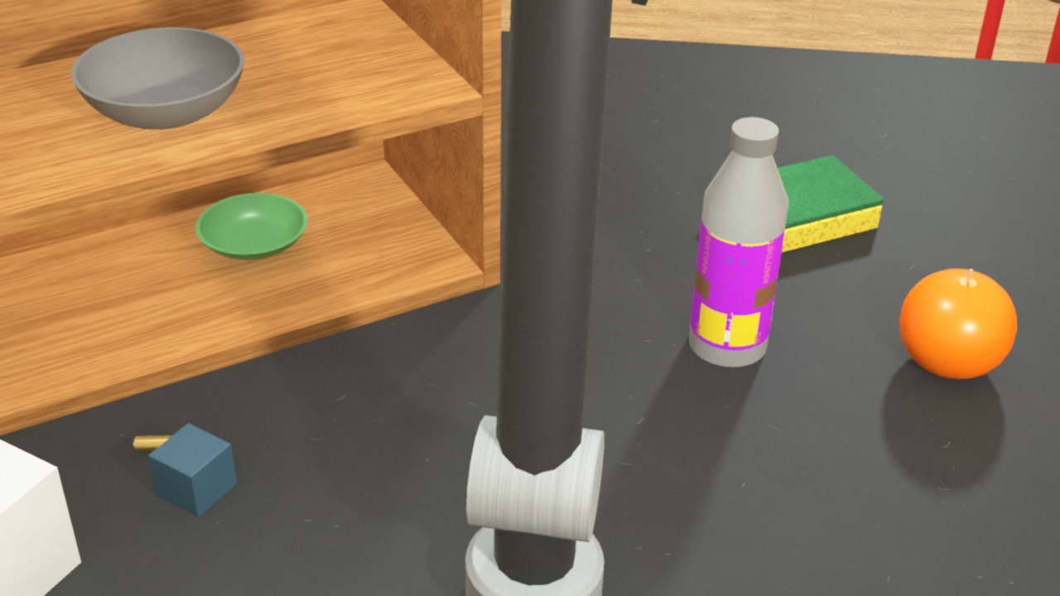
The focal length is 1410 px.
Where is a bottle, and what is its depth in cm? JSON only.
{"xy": [739, 250], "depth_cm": 93.6}
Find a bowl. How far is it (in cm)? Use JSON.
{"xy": [252, 225], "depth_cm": 109.6}
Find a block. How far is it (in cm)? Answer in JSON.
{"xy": [192, 469], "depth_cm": 85.3}
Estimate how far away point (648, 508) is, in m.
0.883
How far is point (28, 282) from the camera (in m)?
1.039
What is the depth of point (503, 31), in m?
1.411
